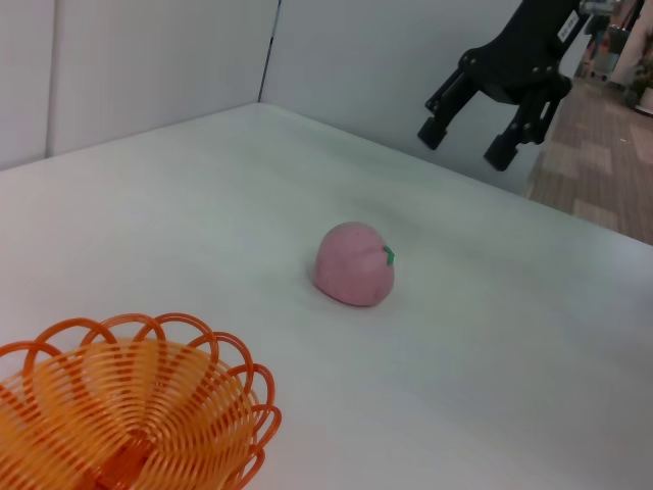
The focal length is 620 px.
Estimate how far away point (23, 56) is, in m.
0.480
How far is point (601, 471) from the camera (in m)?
0.361
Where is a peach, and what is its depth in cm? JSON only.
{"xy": [354, 265], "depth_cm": 43.0}
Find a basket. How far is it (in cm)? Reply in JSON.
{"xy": [134, 409], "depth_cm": 29.6}
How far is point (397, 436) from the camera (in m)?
0.344
